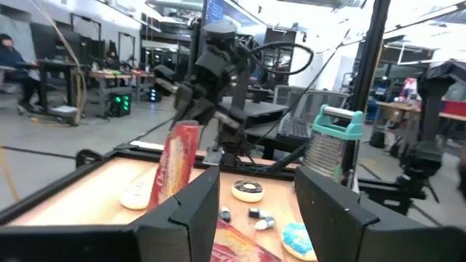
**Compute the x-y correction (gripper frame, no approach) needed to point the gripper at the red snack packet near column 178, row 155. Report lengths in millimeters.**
Left 91mm / down 89mm

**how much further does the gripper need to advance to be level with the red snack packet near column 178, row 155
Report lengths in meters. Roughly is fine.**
0.21m

